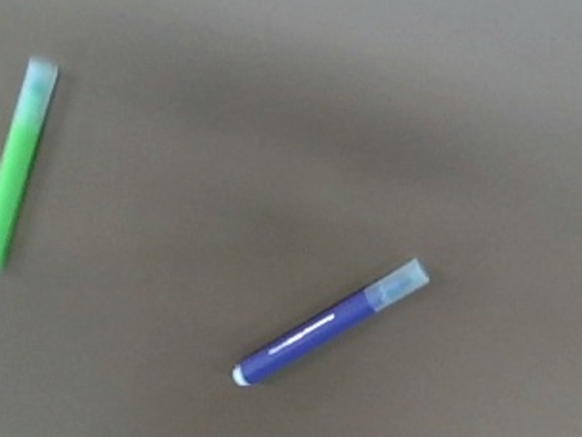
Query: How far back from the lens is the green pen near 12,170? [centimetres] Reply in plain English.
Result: In this image, the depth of the green pen near 12,170 is roughly 41.8 cm.
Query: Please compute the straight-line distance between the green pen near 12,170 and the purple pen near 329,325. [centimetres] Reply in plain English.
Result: The 3D distance between the green pen near 12,170 and the purple pen near 329,325 comes to 19.9 cm.
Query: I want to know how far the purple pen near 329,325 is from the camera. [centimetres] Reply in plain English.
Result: From where the picture was taken, the purple pen near 329,325 is about 42.0 cm away.
